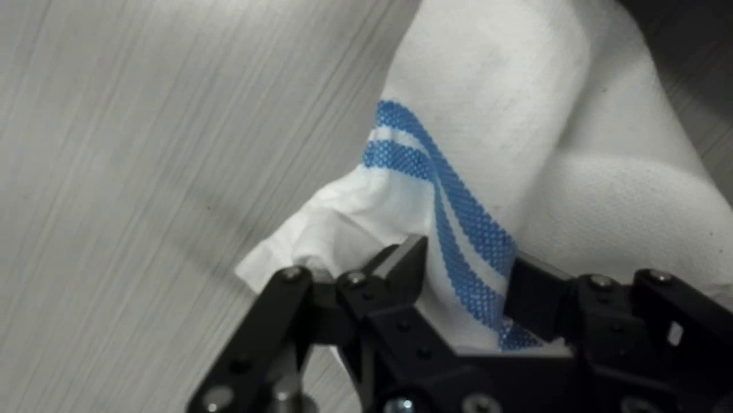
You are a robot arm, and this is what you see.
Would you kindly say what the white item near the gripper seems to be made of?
It seems to be made of woven fabric.
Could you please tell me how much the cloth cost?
Can't tell from the photo.
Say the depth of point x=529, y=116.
The depth is 125 mm.
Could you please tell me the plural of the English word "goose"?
It's "geese".
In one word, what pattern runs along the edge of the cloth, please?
Stripes
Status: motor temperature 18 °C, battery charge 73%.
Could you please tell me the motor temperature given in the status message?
18 °C
